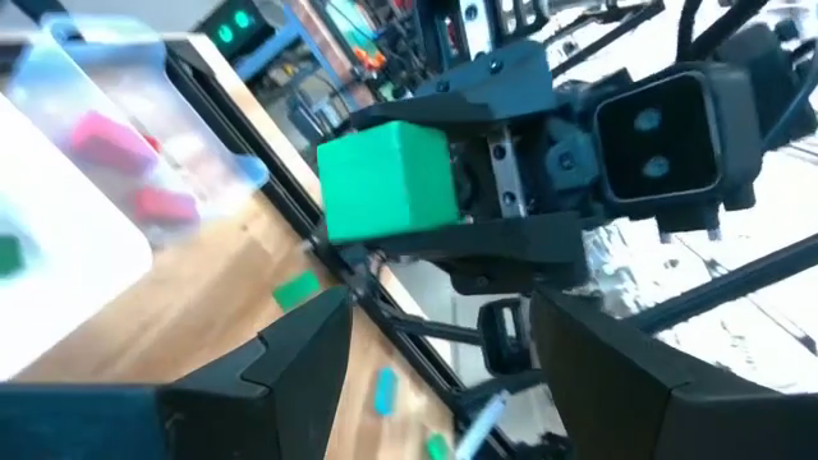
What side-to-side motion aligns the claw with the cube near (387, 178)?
left 18 mm
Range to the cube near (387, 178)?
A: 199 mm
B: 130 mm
B
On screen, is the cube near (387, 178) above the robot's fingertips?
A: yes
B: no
A
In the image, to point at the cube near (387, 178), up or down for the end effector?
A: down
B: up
B
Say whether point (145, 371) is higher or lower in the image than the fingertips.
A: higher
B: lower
B
